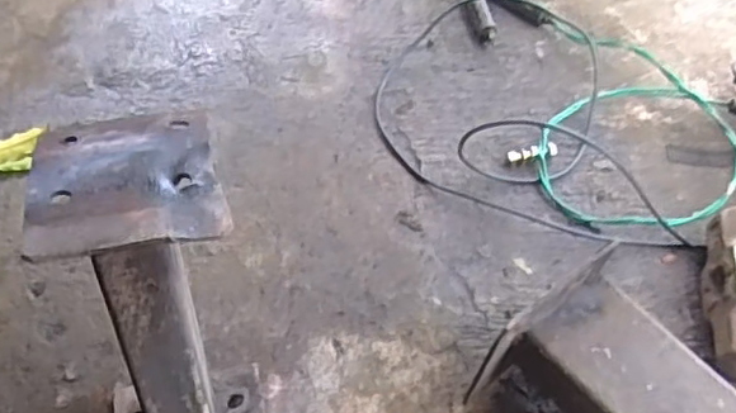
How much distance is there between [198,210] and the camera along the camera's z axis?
475 mm

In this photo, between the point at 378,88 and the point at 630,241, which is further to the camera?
the point at 378,88

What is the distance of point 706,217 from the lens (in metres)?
0.791

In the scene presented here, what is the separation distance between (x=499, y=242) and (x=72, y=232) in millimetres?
450

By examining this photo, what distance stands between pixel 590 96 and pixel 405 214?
9.77 inches

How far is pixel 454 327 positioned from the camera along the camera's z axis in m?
0.719

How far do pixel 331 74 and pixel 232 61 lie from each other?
117 mm

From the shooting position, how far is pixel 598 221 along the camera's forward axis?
2.628 ft

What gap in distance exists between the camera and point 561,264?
768 millimetres

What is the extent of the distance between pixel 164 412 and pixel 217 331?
15.9cm

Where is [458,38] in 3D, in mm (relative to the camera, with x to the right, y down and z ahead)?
(106, -200, 949)

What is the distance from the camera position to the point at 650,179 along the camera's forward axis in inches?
33.30

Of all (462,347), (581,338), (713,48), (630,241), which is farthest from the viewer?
(713,48)

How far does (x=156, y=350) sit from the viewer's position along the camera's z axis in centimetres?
50.4

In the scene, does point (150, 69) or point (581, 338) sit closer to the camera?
point (581, 338)

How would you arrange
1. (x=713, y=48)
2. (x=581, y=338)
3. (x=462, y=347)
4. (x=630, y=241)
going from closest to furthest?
(x=581, y=338) → (x=462, y=347) → (x=630, y=241) → (x=713, y=48)

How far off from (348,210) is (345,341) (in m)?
0.150

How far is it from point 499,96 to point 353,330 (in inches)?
13.47

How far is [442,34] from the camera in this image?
3.117 feet

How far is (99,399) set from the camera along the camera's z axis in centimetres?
64.1

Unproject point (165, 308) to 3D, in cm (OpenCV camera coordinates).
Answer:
(-13.2, 6.6, 48.8)

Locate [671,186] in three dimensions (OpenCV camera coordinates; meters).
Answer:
(0.317, -0.019, 0.846)

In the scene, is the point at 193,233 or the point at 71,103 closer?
the point at 193,233
